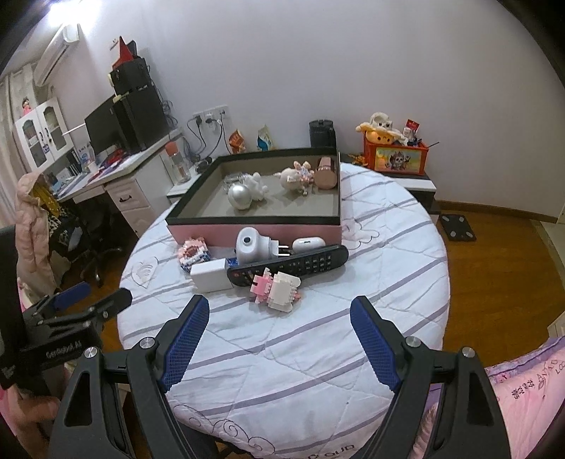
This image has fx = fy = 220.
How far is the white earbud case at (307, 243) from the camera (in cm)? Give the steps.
Actual span ~ 4.1 cm
Opposite edges: (291, 247), (324, 240)
Apparent span = sqrt((324 - 291)**2 + (247 - 240)**2) = 34 px
Distance = focal length * actual span / apparent span = 220 * 4.1 / 34 = 26.5 cm
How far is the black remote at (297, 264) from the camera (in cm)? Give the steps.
Actual span ~ 15.2 cm
Opposite edges: (229, 280), (348, 253)
Apparent span = sqrt((348 - 229)**2 + (280 - 253)**2) = 122 px
Distance = focal length * actual span / apparent span = 220 * 15.2 / 122 = 27.4 cm
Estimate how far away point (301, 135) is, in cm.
117.3
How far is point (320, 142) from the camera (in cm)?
104.0
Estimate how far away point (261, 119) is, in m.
1.137
